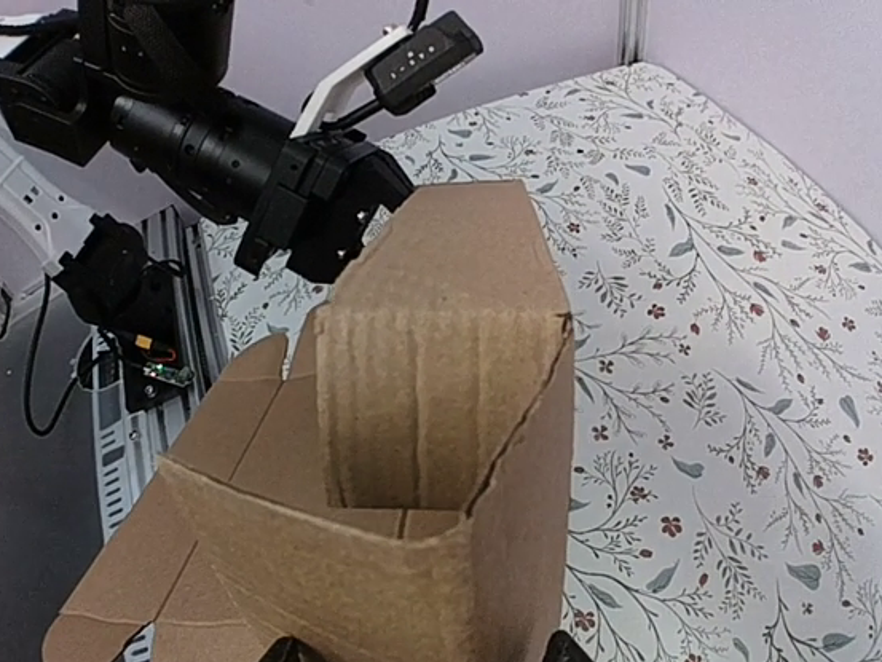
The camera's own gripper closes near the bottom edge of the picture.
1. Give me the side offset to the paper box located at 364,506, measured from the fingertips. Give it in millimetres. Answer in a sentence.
Centering the tool tip on the paper box located at 364,506 calls for a sideways translation of 11 millimetres to the left.
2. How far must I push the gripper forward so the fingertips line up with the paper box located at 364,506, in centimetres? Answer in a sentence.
For the fingertips to be even with the paper box located at 364,506, the arm must advance 2.4 centimetres.
